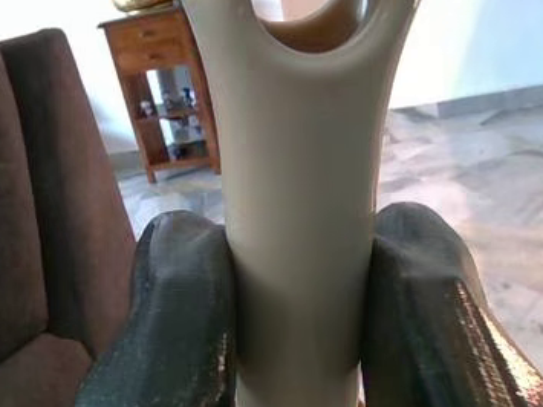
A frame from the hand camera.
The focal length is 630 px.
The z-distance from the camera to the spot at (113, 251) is 77.6 cm.
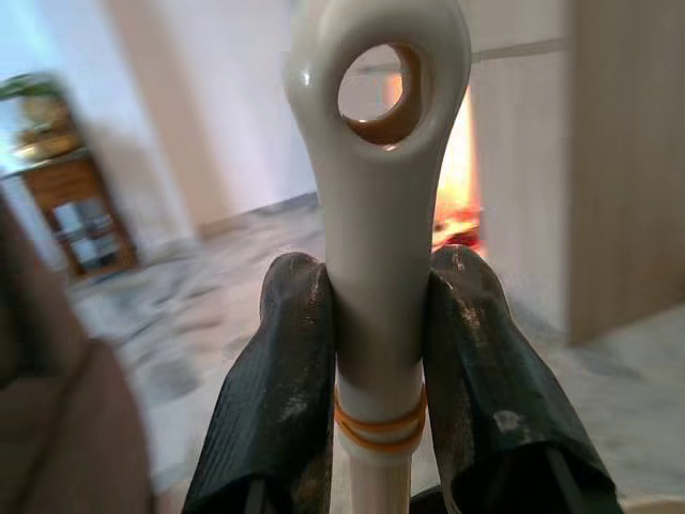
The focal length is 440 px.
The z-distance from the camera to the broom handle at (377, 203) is 7.0 cm.
